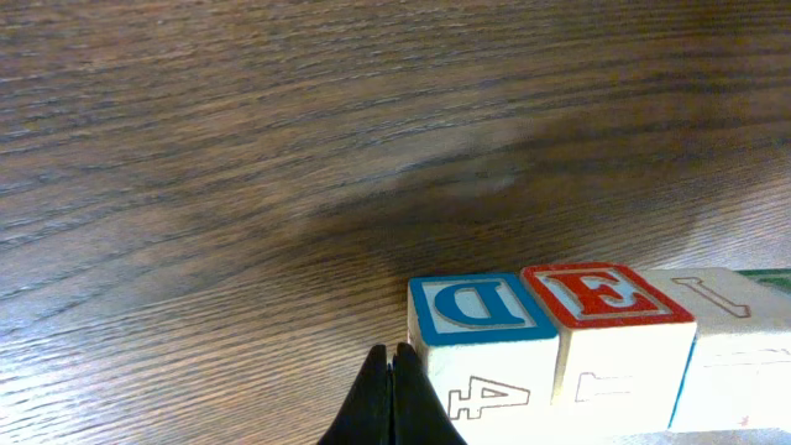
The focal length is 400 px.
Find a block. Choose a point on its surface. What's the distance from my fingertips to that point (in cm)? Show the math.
Where the fingertips would meet: at (391, 365), depth ~ 9.5 cm
Block: at (482, 329), depth ~ 8.6 cm
Ahead = object depth - fingertip depth = 8.6 - 9.5 = -0.9 cm
Right of the fingertips ~ 2.0 cm
Down from the fingertips ~ -1.1 cm
Straight-line distance = sqrt(ahead**2 + right**2 + down**2) = sqrt((-0.9)**2 + 2.0**2 + (-1.1)**2) = 2.5 cm
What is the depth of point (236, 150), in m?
0.09
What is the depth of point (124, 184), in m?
0.08
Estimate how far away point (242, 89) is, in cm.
8.4
